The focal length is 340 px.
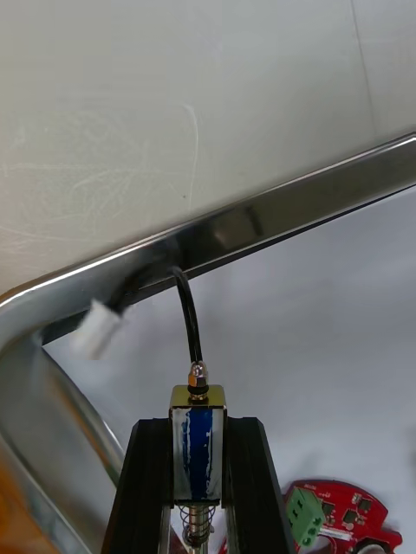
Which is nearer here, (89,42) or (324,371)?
(89,42)

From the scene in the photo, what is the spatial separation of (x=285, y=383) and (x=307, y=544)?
7.0 cm

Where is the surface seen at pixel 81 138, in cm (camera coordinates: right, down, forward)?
(-3.7, -4.1, 10.7)

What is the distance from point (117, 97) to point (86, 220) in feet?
0.13

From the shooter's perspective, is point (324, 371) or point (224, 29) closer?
point (224, 29)

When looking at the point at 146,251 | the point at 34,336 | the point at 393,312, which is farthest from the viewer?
the point at 393,312

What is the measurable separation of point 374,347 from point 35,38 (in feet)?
0.52

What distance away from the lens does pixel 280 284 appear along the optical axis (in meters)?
0.12

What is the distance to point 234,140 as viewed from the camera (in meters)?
0.11

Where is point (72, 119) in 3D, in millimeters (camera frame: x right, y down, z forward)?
(-40, -46, 105)

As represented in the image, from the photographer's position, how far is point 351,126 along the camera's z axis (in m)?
0.11

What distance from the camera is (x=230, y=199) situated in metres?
0.12

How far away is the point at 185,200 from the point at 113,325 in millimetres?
51

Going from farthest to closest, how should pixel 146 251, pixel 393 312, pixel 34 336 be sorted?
pixel 393 312 → pixel 34 336 → pixel 146 251

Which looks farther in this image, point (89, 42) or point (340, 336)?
point (340, 336)

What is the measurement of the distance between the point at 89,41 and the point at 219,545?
21.0 cm

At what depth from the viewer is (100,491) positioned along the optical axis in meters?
0.13

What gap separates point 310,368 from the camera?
136 mm

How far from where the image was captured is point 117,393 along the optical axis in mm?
131

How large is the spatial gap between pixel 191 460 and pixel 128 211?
0.256 feet

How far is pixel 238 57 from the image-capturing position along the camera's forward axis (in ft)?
0.34

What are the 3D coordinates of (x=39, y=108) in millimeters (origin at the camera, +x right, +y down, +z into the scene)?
(-49, -49, 103)

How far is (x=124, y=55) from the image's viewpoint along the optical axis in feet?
0.33
